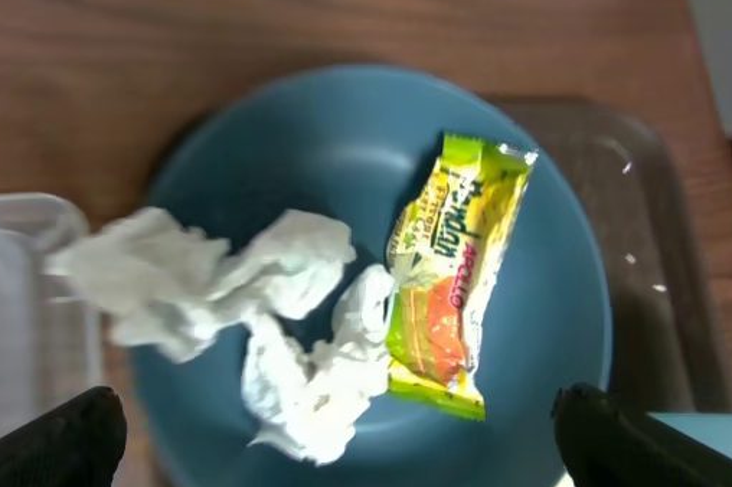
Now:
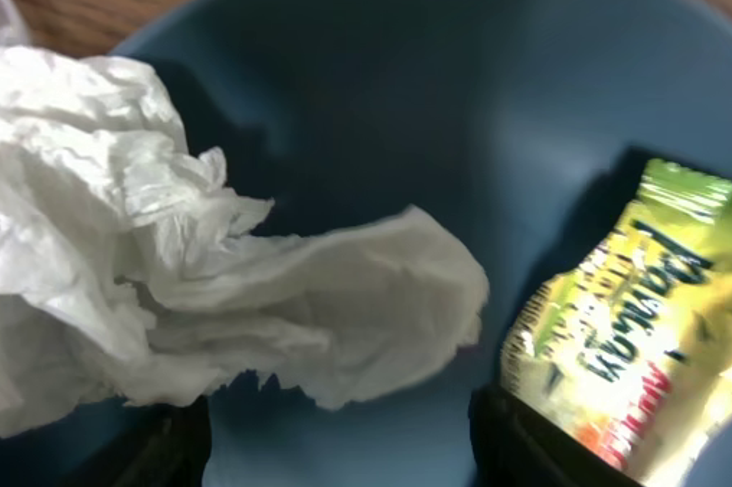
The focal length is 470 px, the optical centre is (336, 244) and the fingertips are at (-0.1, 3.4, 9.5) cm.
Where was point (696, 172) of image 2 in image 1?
[465, 137]
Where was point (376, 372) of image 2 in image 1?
[313, 291]
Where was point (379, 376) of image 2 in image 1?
[316, 292]
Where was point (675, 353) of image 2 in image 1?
[475, 234]
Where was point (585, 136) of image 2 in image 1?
[400, 140]
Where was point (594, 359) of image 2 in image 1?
[439, 246]
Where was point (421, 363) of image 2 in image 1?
[331, 279]
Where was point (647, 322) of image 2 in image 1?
[460, 221]
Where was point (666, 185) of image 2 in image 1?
[453, 147]
